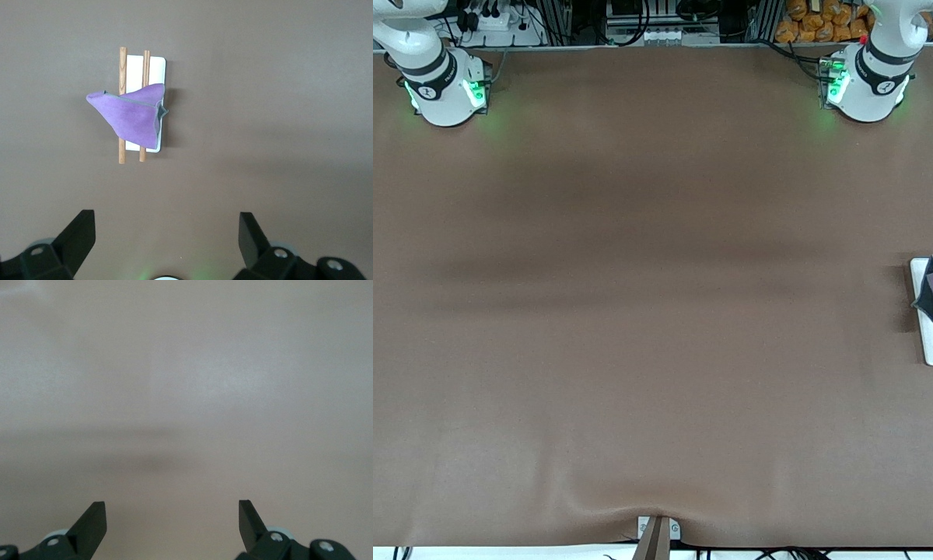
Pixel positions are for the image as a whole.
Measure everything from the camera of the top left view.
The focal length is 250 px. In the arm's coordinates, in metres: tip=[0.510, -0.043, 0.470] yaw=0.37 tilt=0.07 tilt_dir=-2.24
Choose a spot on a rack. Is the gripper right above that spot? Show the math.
Rack: at (146, 70)
Where the gripper would land: (191, 133)
Offset right in the picture ≈ -0.089 m
Offset up in the picture ≈ 0.149 m
Picture right, in the arm's axes = (cos(yaw), sin(yaw)) = (cos(0.37), sin(0.37)) = (0.932, 0.362)
Picture up, in the arm's axes = (-sin(yaw), cos(yaw)) = (-0.362, 0.932)
Move = offset right × picture right + offset up × picture up = -0.089 × (0.932, 0.362) + 0.149 × (-0.362, 0.932) = (-0.137, 0.107) m
Target = tip + move = (0.510, -0.043) + (-0.137, 0.107) = (0.373, 0.064) m
Length of the move = √((-0.137)² + 0.107²) = 0.174 m
Lined up (within 0.02 m)? 0.174 ≥ 0.02, so no
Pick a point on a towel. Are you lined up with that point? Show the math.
Towel: at (131, 114)
Where the gripper would land: (191, 133)
Offset right in the picture ≈ -0.117 m
Offset up in the picture ≈ 0.058 m
Picture right, in the arm's axes = (cos(yaw), sin(yaw)) = (cos(0.37), sin(0.37)) = (0.932, 0.362)
Picture up, in the arm's axes = (-sin(yaw), cos(yaw)) = (-0.362, 0.932)
Move = offset right × picture right + offset up × picture up = -0.117 × (0.932, 0.362) + 0.058 × (-0.362, 0.932) = (-0.130, 0.012) m
Target = tip + move = (0.510, -0.043) + (-0.130, 0.012) = (0.380, -0.031) m
Length of the move = √((-0.130)² + 0.012²) = 0.131 m
Lined up (within 0.02 m)? 0.131 ≥ 0.02, so no
